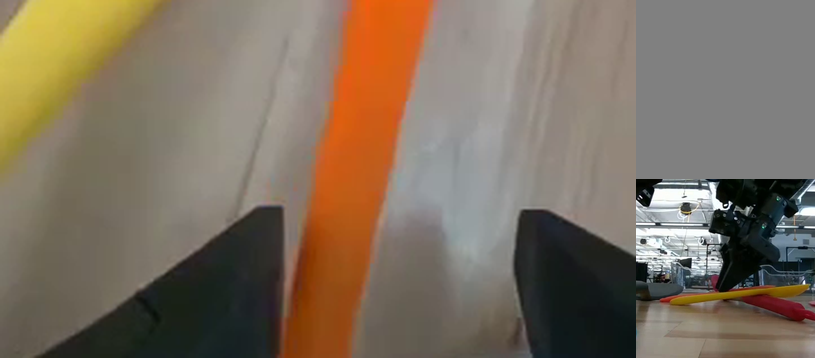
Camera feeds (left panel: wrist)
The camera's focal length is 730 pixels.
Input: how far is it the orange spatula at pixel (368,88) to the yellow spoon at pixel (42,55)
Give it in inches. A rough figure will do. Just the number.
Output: 2
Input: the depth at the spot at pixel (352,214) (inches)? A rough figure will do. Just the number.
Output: 5
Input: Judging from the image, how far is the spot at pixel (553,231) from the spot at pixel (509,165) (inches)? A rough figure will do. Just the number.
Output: 2
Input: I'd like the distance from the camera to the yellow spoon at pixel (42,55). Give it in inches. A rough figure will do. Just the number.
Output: 4
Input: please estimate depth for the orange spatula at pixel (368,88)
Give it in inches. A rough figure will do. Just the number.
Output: 5
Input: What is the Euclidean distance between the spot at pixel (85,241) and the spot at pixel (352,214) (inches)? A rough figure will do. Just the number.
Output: 2
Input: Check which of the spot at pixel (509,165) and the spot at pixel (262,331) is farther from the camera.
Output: spot at pixel (509,165)
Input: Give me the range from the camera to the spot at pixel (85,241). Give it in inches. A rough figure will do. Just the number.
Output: 5
